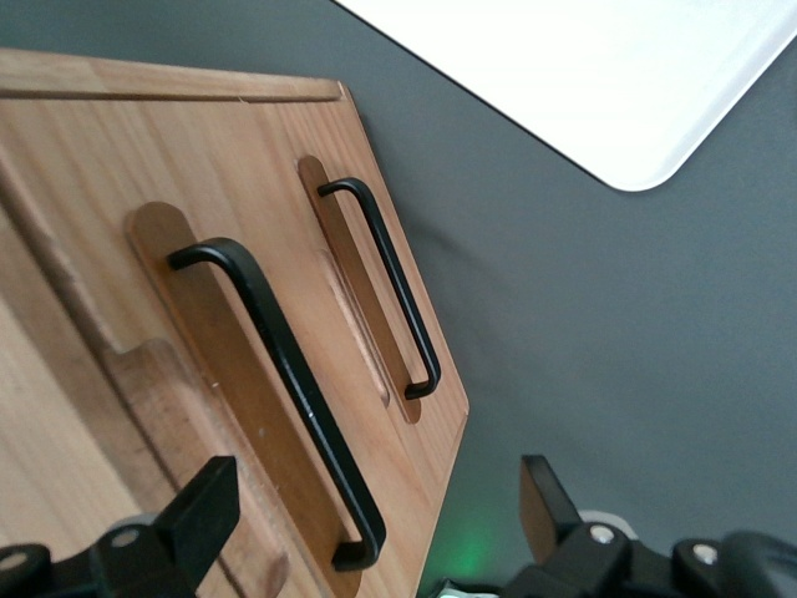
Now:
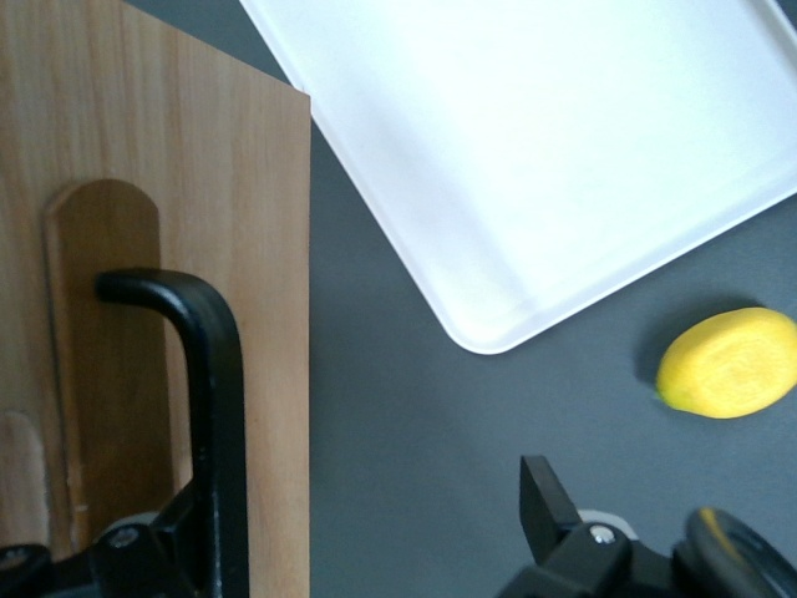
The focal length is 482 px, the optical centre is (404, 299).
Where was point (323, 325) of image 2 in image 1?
[481, 234]
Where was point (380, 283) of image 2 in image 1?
[523, 171]
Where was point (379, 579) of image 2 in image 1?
[613, 435]
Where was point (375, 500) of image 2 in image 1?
[585, 367]
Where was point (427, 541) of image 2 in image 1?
[648, 382]
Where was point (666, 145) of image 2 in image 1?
out of view
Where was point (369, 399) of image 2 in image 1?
[548, 280]
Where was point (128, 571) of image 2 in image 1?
on the gripper
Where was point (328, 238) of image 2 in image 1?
[458, 153]
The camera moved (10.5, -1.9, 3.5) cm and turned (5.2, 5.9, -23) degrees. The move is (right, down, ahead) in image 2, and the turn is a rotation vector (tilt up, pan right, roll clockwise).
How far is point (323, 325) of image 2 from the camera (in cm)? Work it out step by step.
Same point in image 1: (481, 234)
Lens distortion: small
Corrected for the turn = (481, 234) rotated by (-5.2, -5.9, 23) degrees = (442, 302)
Shift in x = 442 - 323 = 119 px
Pixels from centre = 442 - 404 = 38 px
Depth = (focal length * move right - pixels from centre * move ahead) / shift = (482 * 10.5 - 38 * 3.5) / 119 = (5061 - 133) / 119 = 4928 / 119 = 41.4 cm
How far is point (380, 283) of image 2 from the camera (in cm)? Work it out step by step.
Same point in image 1: (523, 171)
Lens distortion: small
Corrected for the turn = (523, 171) rotated by (-5.2, -5.9, 23) degrees = (502, 263)
Shift in x = 502 - 380 = 122 px
Pixels from centre = 502 - 404 = 98 px
Depth = (focal length * move right - pixels from centre * move ahead) / shift = (482 * 10.5 - 98 * 3.5) / 122 = (5061 - 343) / 122 = 4718 / 122 = 38.7 cm
